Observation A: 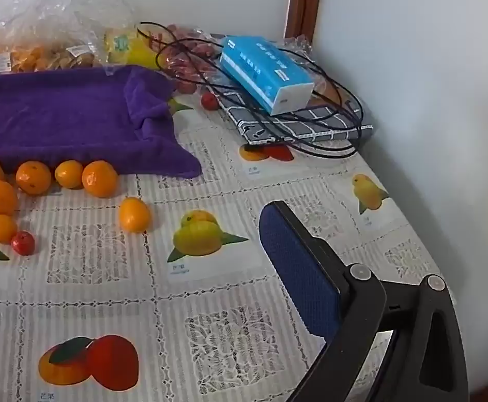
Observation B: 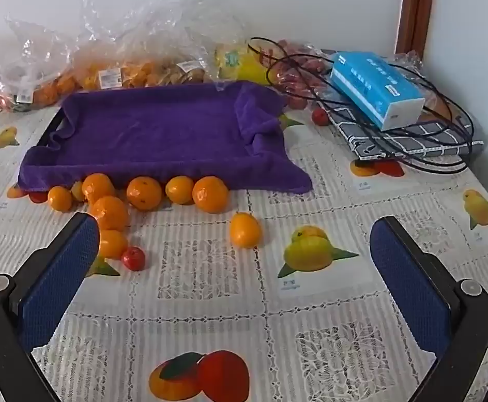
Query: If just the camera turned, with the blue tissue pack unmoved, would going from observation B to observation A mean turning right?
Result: yes
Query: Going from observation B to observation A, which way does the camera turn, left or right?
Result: right
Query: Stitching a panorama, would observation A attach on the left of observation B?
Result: no
